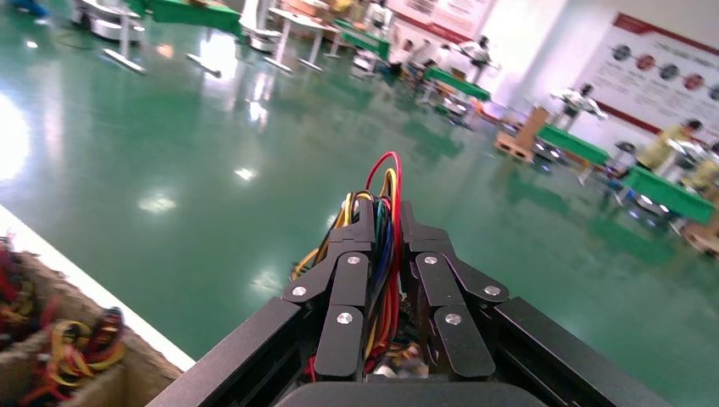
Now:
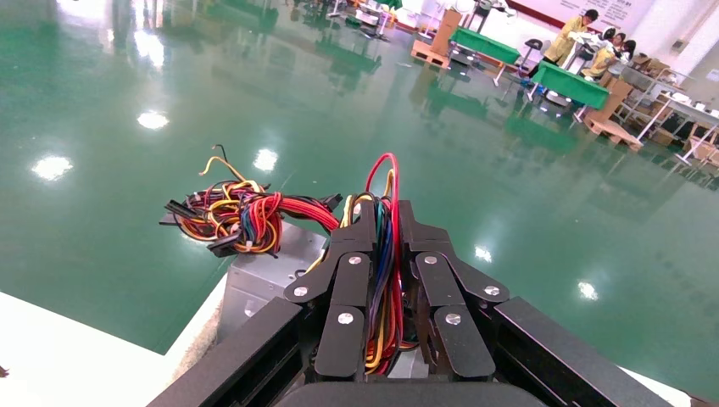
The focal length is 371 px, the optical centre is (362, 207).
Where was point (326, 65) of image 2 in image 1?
[409, 145]
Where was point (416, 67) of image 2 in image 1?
[498, 157]
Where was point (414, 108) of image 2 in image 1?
[492, 196]
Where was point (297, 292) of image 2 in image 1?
on the gripper
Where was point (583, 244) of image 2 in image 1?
[681, 377]
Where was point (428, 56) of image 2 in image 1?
[512, 148]
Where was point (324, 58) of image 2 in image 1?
[408, 139]
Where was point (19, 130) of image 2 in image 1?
[155, 177]
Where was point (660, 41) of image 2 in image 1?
out of view
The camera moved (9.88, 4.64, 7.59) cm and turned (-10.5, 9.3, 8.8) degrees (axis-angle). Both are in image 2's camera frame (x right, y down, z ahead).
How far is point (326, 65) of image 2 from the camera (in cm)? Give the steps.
Same point in image 1: (409, 145)
Lens distortion: small
Corrected for the turn = (409, 145) rotated by (10.5, -9.3, -8.8) degrees = (334, 71)
Shift in x = 334 - 326 = 8 px, too small to triangulate
Depth: about 378.1 cm
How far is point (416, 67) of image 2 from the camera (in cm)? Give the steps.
Same point in image 1: (498, 157)
Lens distortion: small
Corrected for the turn = (498, 157) rotated by (10.5, -9.3, -8.8) degrees = (423, 73)
Shift in x = 423 - 416 = 7 px, too small to triangulate
Depth: about 477.4 cm
